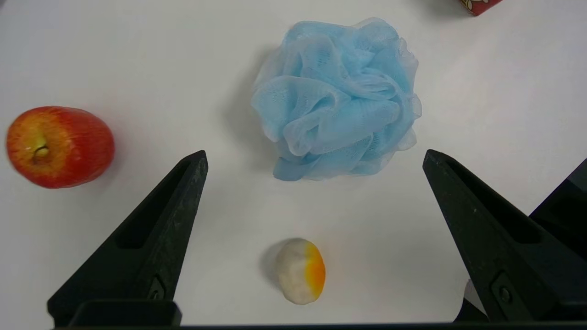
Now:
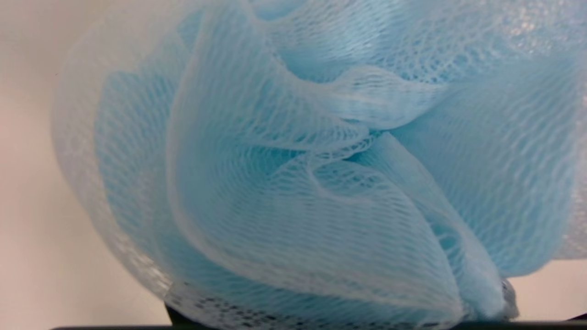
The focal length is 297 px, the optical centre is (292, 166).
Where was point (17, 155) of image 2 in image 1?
[171, 144]
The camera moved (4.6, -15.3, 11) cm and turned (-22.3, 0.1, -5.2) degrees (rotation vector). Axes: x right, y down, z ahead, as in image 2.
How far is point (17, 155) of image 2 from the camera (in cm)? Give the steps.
Same point in image 1: (171, 144)
Lens distortion: small
Without the rotation = (171, 144) rotated by (22.3, -0.1, 5.2) degrees = (164, 5)
Parallax in y = 5 − 155 = -150 px
Pixels from centre = 5 − 166 = -161 px
Depth = (focal length × move down − pixels from centre × move ahead) ÷ parallax = (297 × (-15.3) − (-161) × 11) ÷ (-150) = (-4544.1 − (-1771)) ÷ (-150) = -2773.1 ÷ (-150) = 18.5 cm
